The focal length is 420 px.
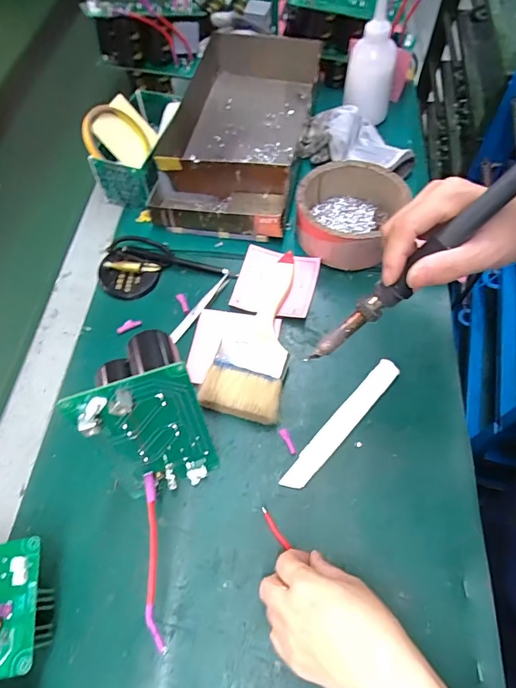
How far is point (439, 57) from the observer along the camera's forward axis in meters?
1.235

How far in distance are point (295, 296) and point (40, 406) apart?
0.281m

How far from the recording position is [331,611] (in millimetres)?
264

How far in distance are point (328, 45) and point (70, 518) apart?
670mm

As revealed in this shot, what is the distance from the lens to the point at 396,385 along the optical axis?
15.99 inches

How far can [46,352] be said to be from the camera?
436mm

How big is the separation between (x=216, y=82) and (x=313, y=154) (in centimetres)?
20.6

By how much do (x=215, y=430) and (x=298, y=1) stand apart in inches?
22.22

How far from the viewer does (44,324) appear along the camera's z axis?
457mm

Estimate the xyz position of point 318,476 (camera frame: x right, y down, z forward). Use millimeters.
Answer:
(54, 118, 371)

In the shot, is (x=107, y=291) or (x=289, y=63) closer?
(x=107, y=291)

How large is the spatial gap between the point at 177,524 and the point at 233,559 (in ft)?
0.182

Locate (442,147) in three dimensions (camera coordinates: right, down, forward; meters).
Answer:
(0.538, -0.574, 1.215)

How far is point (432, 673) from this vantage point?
0.239 meters

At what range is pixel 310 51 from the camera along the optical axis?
59.2 centimetres

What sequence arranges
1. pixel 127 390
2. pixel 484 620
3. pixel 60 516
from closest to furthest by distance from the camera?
pixel 127 390, pixel 484 620, pixel 60 516

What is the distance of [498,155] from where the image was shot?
31.46 inches

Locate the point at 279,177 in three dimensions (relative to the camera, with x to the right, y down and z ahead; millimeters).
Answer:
(24, -187, 469)

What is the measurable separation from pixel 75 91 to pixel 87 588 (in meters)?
0.683

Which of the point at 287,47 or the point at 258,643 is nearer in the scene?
the point at 258,643

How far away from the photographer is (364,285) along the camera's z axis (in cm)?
46.9

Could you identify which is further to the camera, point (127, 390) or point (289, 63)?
point (289, 63)

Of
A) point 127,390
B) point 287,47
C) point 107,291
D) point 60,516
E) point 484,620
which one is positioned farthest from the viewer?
point 287,47
